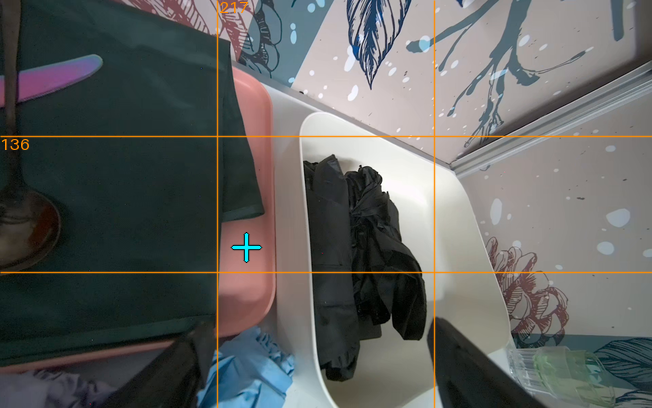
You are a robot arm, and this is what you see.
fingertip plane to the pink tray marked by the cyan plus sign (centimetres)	11
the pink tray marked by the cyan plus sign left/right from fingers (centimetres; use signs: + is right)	-7
